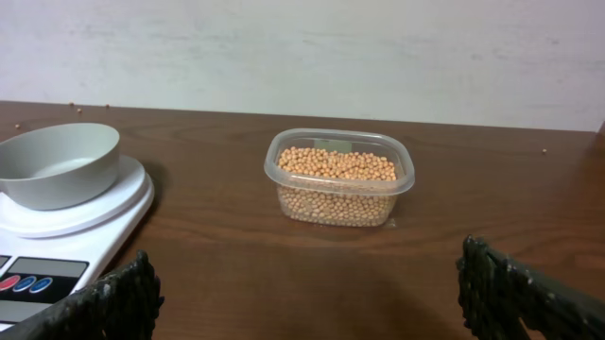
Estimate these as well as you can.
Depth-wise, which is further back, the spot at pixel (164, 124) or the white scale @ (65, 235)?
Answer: The spot at pixel (164, 124).
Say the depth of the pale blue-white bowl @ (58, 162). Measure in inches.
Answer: 13.9 inches.
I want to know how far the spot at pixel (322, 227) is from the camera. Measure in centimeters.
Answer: 34.7 centimeters.
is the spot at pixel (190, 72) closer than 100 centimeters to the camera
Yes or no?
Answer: Yes.
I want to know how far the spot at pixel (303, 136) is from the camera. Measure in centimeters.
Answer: 38.8 centimeters.
